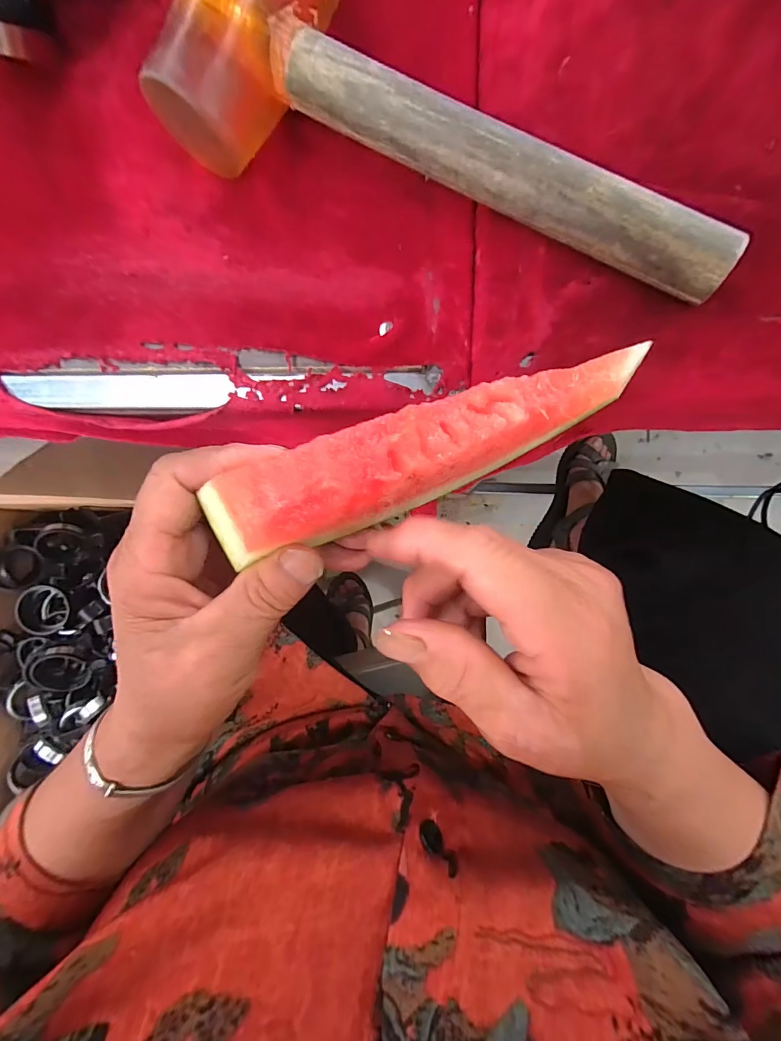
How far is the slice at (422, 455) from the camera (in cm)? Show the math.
Edges: (201, 510), (648, 350)
Physical span ≈ 18.4 cm
Span in the image = √((648 - 201)² + (510 - 350)²) = 475 px
Focal length ≈ 420 px
Distance = focal length × physical span / span in the image = 420 × 18.4 / 475 = 16.3 cm
